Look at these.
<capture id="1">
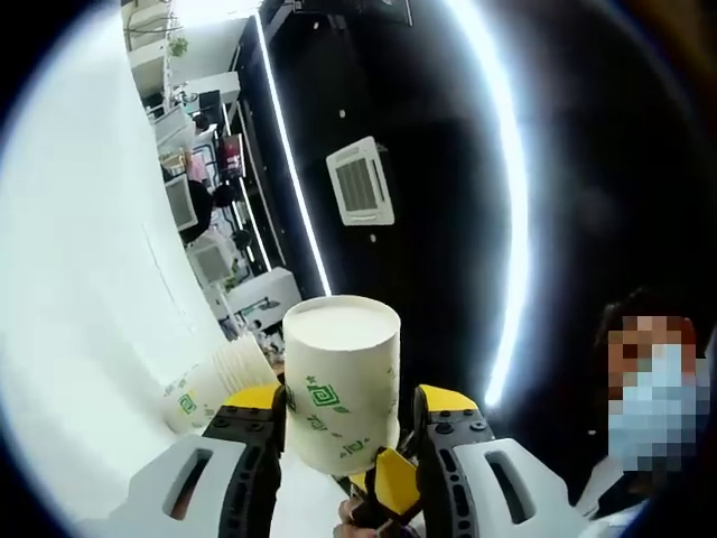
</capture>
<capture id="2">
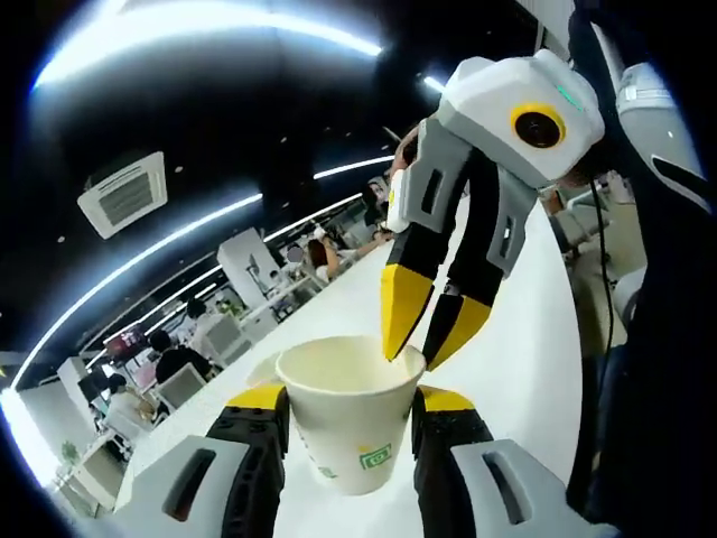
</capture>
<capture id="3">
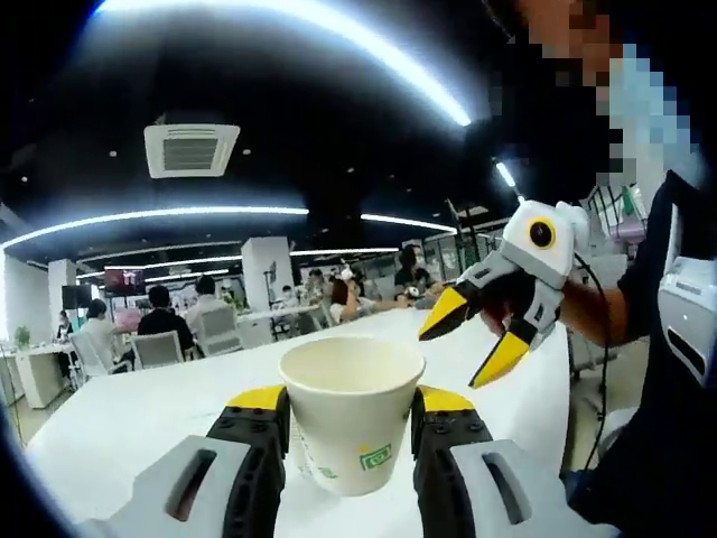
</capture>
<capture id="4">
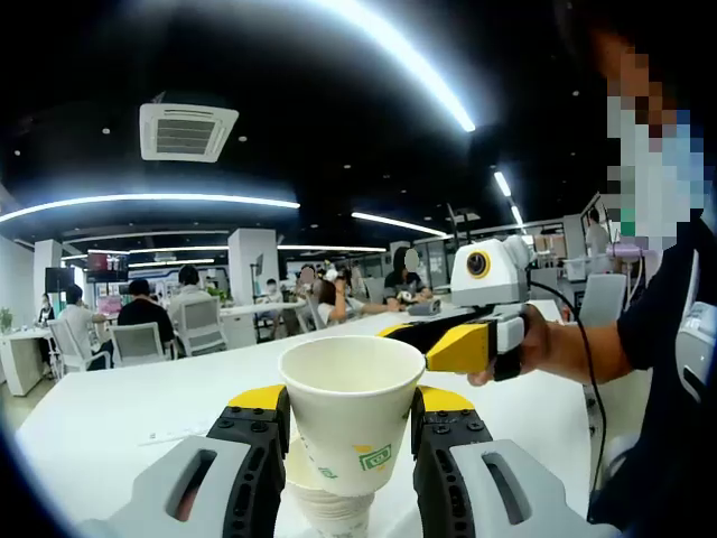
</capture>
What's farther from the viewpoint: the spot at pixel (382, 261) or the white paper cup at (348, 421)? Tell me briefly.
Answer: the spot at pixel (382, 261)
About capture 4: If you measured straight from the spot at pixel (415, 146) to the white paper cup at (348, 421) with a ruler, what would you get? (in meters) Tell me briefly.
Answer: Roughly 3.26 meters in a straight line.
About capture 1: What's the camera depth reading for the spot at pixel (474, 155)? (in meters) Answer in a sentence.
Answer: That's 1.51 meters.
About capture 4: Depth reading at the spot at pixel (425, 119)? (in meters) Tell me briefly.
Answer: Close to 2.08 meters.
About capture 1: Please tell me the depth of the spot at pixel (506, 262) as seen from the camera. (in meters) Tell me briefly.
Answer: About 1.69 meters.
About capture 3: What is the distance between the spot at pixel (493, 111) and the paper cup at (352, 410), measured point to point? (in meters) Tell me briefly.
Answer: Around 3.15 meters.
